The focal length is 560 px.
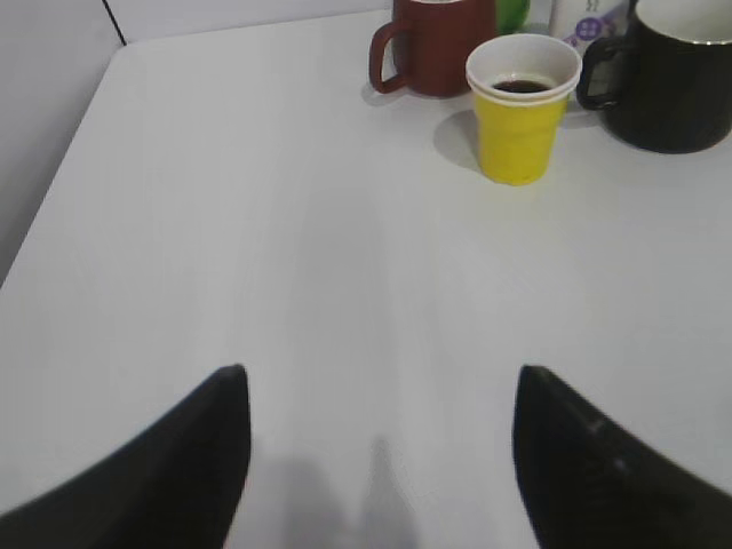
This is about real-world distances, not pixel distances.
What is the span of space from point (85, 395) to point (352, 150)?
259mm

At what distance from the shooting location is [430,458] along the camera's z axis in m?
0.28

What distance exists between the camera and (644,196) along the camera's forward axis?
0.39m

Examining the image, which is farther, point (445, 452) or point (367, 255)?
point (367, 255)

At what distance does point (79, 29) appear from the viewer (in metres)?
0.57

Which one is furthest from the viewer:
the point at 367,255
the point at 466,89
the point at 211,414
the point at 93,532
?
the point at 466,89

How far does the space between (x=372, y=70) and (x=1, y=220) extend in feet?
1.14

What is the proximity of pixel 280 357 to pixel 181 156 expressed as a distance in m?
0.23

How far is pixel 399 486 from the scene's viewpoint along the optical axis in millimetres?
275

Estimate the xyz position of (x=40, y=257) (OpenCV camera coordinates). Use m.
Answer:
(-0.236, 0.002, 0.412)

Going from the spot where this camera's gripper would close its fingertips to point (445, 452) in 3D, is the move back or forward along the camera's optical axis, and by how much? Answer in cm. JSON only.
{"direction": "forward", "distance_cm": 16.3}

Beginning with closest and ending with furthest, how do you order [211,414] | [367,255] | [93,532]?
[93,532] < [211,414] < [367,255]

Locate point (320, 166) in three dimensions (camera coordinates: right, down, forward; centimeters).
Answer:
(-3.6, -7.1, 44.7)

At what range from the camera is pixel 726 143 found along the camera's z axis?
411 millimetres

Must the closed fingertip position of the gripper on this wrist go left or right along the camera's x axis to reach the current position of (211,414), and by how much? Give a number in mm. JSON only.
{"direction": "left", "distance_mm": 28}

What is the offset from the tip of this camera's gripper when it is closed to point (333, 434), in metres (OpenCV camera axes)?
(-0.019, 0.062, 0.176)

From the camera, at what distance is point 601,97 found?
1.364ft

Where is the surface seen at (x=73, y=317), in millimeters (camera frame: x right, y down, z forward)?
(-191, 40, 371)

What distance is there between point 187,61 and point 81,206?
0.708 ft

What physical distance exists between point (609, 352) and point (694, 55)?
0.652 feet

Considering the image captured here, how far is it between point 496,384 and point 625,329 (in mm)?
81

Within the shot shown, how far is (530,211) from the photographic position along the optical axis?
38.9 centimetres

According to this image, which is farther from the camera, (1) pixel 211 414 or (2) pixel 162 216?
(2) pixel 162 216

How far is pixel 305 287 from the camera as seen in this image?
366 millimetres

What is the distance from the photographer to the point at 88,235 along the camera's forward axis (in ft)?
1.39

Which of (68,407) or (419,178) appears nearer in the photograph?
(68,407)

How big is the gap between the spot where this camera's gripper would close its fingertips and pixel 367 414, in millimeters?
189
